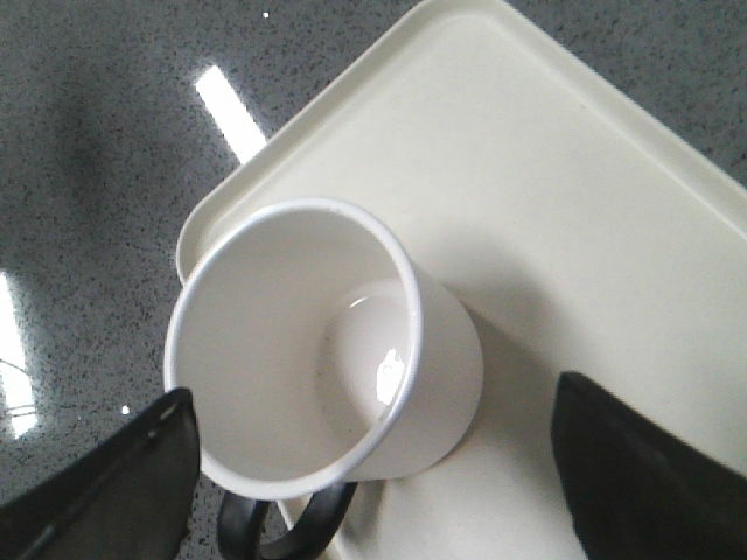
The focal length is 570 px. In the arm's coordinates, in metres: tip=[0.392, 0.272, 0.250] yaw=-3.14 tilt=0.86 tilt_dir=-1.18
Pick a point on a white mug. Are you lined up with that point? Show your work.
White mug: at (328, 362)
Spot straight below the gripper: (518, 469)
Error right in the image ≈ -0.079 m
Error up in the image ≈ 0.049 m
Image right, in the arm's axes = (cos(yaw), sin(yaw)) = (cos(-3.14), sin(-3.14)) = (-1.000, -0.002)
Image up, in the arm's axes = (-sin(yaw), cos(yaw)) = (0.002, -1.000)
Move = error right × image right + error up × image up = -0.079 × (-1.000, -0.002) + 0.049 × (0.002, -1.000) = (0.079, -0.049) m
Target = tip + move = (0.392, 0.272) + (0.079, -0.049) = (0.471, 0.223) m
Length of the move = √(0.079² + (-0.049)²) = 0.093 m
Lined up (within 0.02 m)? 0.093 ≥ 0.02, so no
